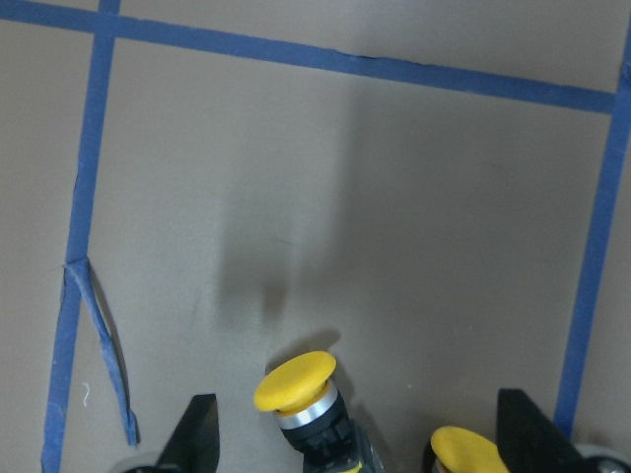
point <117, 286> further than 10 centimeters from cam
True or false? -> True
What is the depth value of point <532, 407>? -> 13.0 centimeters
For this image, determine the depth of point <564, 280>. -> 21.4 centimeters
Please tell me the depth of point <191, 295> as seen from the camera. -> 21.6 centimeters
Guess how far point <143, 358> is from the lens. -> 21.8 centimeters
How much distance lies between point <191, 295> and point <532, 407>, point to point? -> 15.0 centimeters
Find the distance between point <608, 450> and the camera. -> 21.9 centimeters
What is the depth value of point <280, 204>? -> 21.3 centimeters
